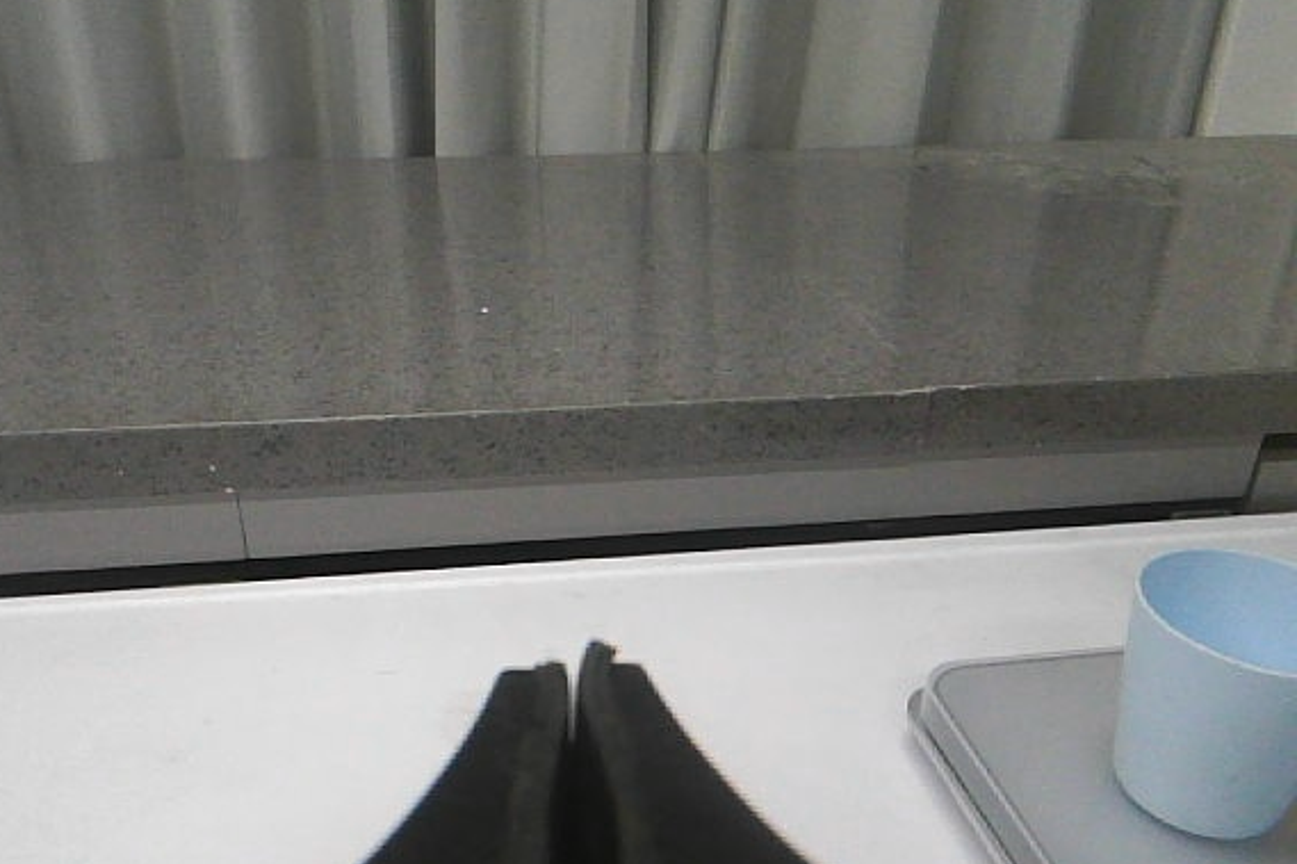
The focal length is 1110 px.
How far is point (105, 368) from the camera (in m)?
0.630
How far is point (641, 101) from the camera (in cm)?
113.2
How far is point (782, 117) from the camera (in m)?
1.191
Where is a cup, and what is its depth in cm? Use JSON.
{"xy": [1209, 678], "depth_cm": 36.0}
